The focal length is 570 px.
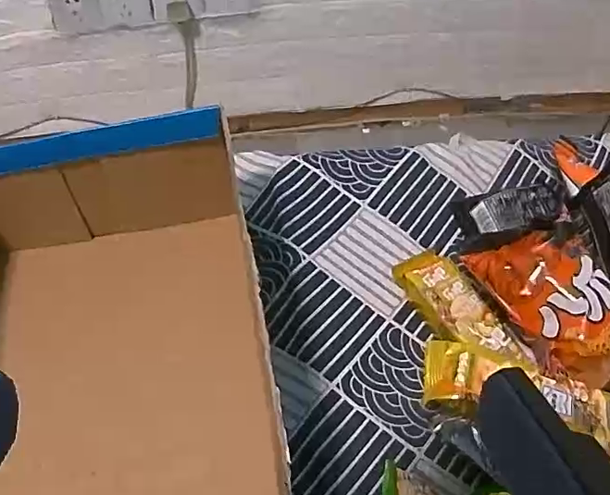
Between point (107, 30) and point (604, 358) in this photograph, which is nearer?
point (604, 358)

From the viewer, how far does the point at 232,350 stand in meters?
0.393

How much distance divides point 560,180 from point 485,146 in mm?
82

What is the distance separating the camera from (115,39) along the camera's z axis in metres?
0.884

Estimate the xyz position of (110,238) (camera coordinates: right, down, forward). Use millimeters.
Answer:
(-161, -7, 453)

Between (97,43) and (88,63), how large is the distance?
0.156ft

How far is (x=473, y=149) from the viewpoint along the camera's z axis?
0.500 m

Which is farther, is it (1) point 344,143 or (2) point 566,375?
(1) point 344,143

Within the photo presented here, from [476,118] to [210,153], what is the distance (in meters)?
0.842

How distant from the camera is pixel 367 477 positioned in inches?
13.00

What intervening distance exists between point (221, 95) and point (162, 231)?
0.623 meters

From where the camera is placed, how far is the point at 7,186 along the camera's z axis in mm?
395

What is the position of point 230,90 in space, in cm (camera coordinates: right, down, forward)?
(-13.5, -28.8, 100.7)

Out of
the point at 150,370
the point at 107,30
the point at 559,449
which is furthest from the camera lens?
the point at 107,30

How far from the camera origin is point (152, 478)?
33.4 cm

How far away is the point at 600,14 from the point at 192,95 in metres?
0.816

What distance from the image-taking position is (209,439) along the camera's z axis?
0.352 meters

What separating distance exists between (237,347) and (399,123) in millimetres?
805

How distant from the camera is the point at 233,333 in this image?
0.400m

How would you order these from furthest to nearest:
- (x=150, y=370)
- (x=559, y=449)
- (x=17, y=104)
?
(x=17, y=104) → (x=150, y=370) → (x=559, y=449)

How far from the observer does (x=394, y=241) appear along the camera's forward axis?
0.453 m

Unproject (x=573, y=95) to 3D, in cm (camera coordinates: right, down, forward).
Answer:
(59.1, -31.6, 110.8)

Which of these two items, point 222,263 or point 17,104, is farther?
point 17,104
